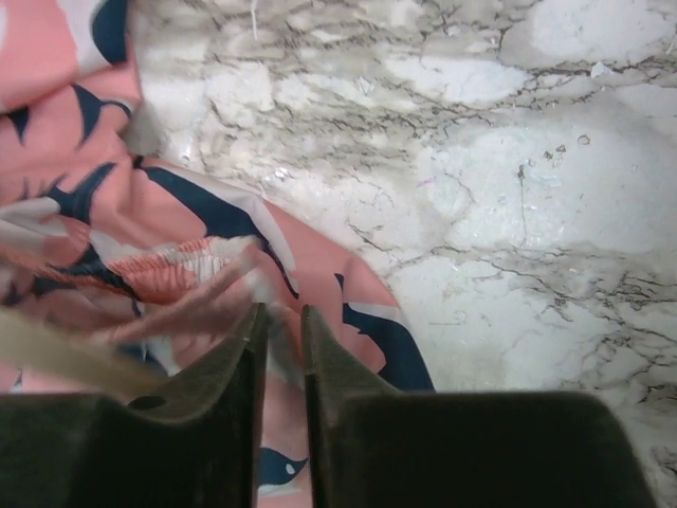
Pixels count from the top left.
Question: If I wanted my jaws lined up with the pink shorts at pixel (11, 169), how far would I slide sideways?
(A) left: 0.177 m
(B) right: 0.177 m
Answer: A

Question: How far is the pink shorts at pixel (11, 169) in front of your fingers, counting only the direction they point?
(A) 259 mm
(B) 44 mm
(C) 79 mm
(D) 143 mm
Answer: D

